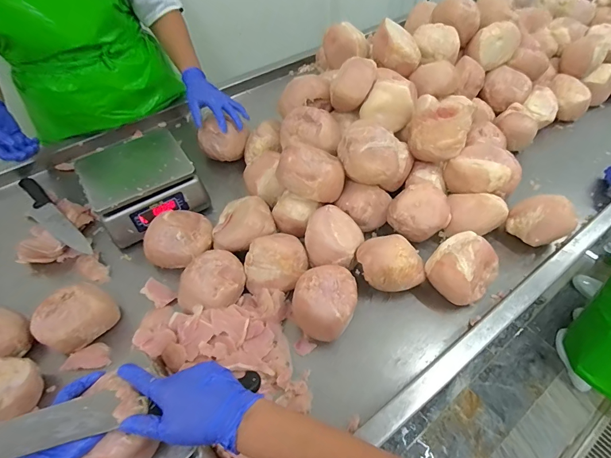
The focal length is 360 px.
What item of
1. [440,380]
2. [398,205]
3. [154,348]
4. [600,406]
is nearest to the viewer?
[440,380]

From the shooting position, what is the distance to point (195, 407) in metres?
0.419

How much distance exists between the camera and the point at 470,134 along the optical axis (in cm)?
91.9

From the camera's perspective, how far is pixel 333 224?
73.1cm

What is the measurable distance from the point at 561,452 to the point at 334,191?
1.299m

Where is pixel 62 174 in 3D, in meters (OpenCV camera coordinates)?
(-0.651, -0.146, 1.010)

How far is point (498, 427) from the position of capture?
1282mm

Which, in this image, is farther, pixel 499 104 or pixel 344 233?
pixel 499 104

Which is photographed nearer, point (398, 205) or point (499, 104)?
point (398, 205)

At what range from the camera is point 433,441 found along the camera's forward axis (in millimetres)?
1281

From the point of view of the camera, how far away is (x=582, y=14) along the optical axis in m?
1.384

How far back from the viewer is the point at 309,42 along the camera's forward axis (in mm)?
1755

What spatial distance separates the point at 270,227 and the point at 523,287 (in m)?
0.519

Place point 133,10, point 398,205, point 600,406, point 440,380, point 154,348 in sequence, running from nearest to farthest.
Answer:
point 440,380 → point 154,348 → point 398,205 → point 133,10 → point 600,406

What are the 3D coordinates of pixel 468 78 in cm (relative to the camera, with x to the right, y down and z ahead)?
(43.8, -40.1, 95.0)

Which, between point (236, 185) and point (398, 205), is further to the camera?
point (236, 185)

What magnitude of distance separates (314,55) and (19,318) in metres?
1.088

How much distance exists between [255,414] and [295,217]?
435 millimetres

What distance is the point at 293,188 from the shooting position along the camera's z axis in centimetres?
75.6

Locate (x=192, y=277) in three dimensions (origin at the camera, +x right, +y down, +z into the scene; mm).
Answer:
(-211, 91, 695)

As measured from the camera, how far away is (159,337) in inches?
27.31

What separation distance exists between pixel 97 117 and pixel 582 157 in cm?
132.3

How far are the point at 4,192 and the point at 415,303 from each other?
3.474ft
